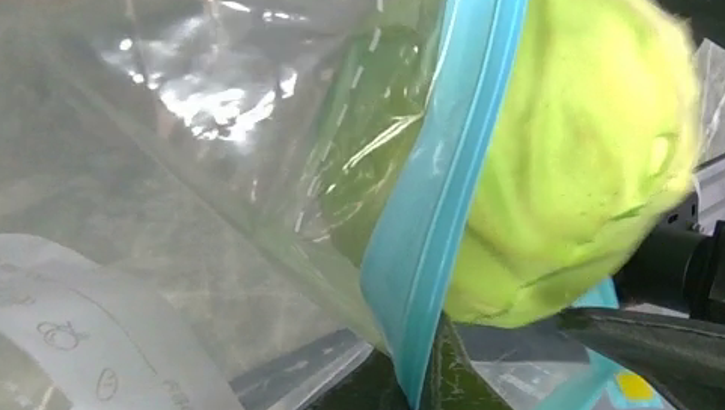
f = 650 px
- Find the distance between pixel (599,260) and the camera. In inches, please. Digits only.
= 5.3
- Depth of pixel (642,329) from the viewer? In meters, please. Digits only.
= 0.124
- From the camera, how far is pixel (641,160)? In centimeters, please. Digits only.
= 12.6
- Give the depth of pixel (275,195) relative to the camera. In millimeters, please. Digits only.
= 299
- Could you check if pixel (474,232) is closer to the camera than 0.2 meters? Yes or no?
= yes
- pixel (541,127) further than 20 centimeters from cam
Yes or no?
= no
